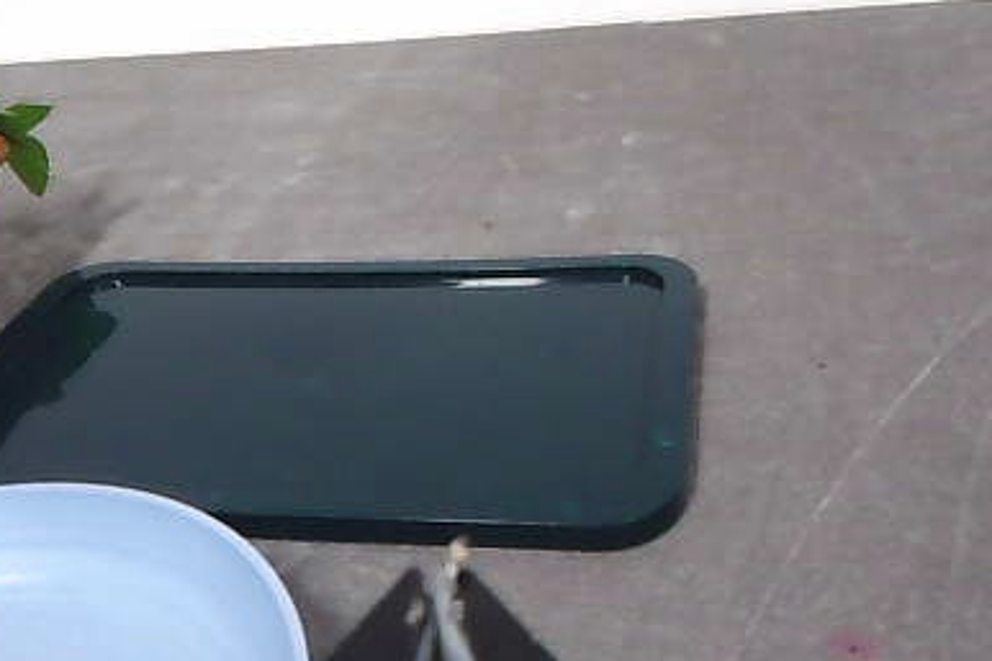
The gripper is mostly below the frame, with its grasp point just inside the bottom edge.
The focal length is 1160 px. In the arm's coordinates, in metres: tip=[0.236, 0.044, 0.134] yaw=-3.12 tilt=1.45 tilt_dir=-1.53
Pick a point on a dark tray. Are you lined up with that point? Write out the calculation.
Dark tray: pixel (343, 392)
Spot straight below the gripper: below the image
Offset right in the image ≈ -0.043 m
Offset up in the image ≈ 0.252 m
Image right, in the arm's axes = (cos(yaw), sin(yaw)) = (cos(-3.12), sin(-3.12)) = (-1.000, -0.022)
Image up, in the arm's axes = (-sin(yaw), cos(yaw)) = (0.022, -1.000)
Move = offset right · image right + offset up · image up = -0.043 · (-1.000, -0.022) + 0.252 · (0.022, -1.000) = (0.049, -0.251) m
Target = tip + move = (0.236, 0.044) + (0.049, -0.251) = (0.285, -0.207) m
Length of the move = √(0.049² + (-0.251)²) = 0.256 m
Lined up (within 0.02 m)? 0.256 ≥ 0.02, so no
